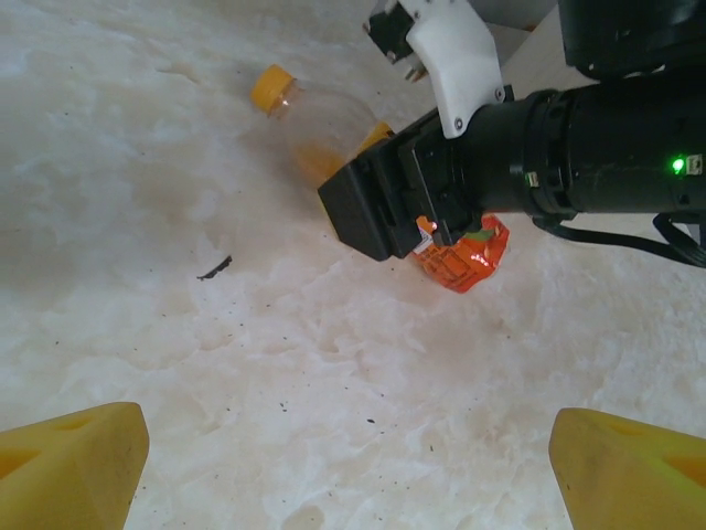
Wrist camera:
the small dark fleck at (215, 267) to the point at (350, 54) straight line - 0.24m
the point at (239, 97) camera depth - 0.32m
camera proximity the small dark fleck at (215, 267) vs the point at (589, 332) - the small dark fleck at (215, 267)
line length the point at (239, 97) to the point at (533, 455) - 0.35m
